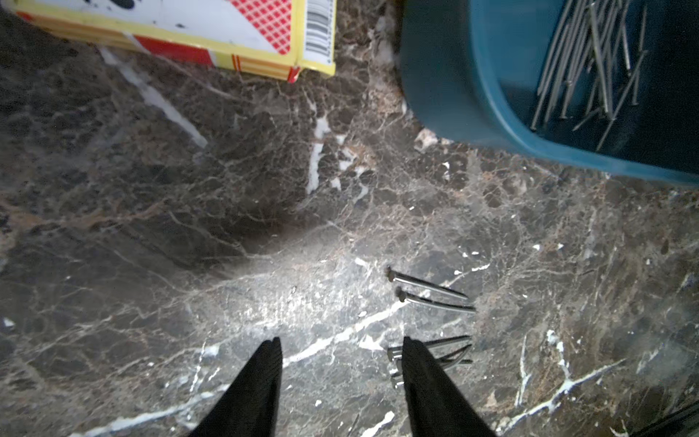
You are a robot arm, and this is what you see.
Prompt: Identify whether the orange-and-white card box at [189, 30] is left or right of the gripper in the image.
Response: Left

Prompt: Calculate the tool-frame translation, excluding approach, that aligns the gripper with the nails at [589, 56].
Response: Right by 7.0 in and up by 4.0 in

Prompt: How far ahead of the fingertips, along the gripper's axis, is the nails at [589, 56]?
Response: 5.6 in

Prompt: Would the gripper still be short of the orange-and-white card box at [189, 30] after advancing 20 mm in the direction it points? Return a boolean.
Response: True

